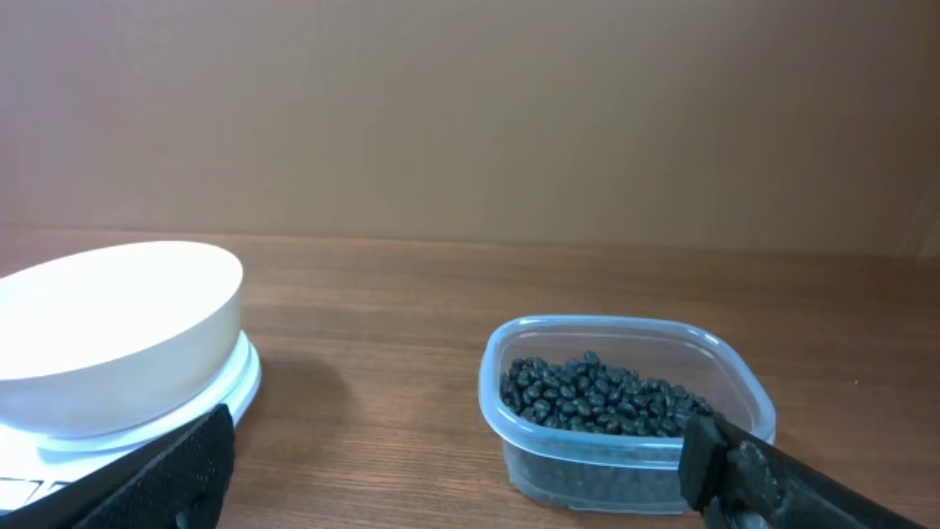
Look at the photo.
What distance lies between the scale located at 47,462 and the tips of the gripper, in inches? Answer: 12.7
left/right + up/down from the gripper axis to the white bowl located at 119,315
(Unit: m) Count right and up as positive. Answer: (-0.268, -0.116)
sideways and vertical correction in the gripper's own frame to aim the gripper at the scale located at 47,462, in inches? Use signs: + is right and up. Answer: (-9.8, -6.0)
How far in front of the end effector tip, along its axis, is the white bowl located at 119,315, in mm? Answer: 241
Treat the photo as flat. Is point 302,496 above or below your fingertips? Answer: below
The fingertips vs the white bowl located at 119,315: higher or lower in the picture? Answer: lower
